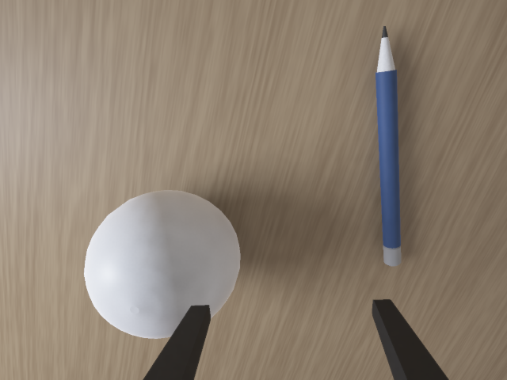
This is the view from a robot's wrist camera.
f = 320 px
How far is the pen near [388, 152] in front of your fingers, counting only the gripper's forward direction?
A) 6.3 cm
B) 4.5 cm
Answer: A
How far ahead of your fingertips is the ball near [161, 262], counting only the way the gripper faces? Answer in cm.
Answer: 1.1 cm.
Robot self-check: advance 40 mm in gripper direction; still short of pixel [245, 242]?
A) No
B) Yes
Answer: B
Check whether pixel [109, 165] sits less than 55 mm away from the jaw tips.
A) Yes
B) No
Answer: B
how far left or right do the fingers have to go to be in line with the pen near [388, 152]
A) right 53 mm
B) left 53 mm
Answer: A
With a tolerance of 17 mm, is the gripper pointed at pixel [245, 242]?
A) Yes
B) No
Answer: B
